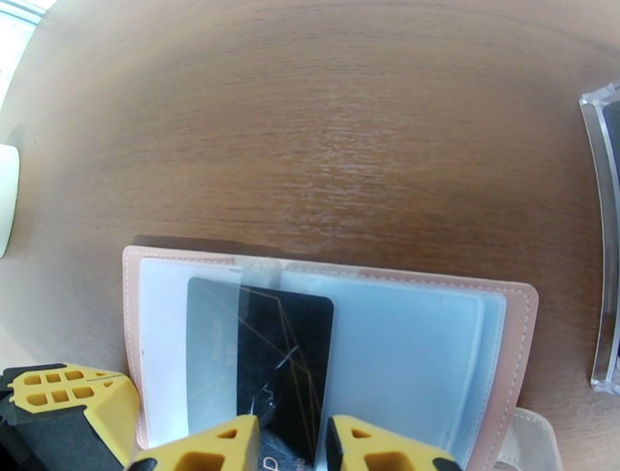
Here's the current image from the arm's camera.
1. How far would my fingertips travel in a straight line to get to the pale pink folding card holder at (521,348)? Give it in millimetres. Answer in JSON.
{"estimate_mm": 70}
